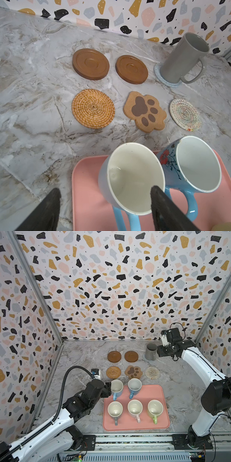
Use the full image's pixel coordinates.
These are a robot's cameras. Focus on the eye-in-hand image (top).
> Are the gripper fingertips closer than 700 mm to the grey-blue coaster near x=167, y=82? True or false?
True
